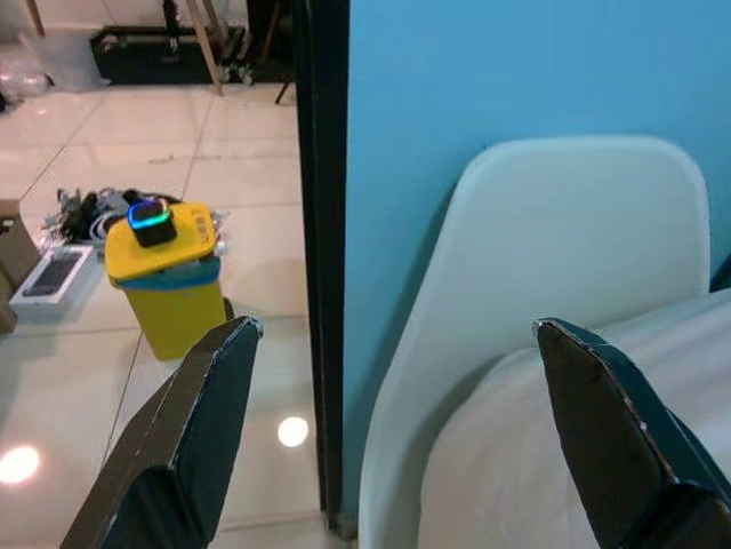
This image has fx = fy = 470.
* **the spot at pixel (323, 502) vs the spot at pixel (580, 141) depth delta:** 45 centimeters
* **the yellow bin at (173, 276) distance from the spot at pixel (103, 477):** 90 centimeters
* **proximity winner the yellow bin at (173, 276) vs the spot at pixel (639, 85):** the spot at pixel (639, 85)
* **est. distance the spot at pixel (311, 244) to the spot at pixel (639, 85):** 29 centimeters
